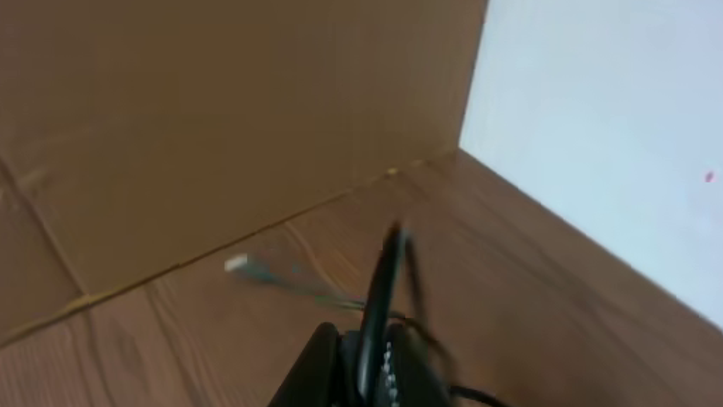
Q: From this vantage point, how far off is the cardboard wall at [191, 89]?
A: 46.2 cm.
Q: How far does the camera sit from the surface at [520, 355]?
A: 51.8 cm.
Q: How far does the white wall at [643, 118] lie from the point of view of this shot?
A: 52.4 cm.
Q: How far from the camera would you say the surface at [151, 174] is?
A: 49.4 cm.
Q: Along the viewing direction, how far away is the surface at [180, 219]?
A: 55.0 cm.
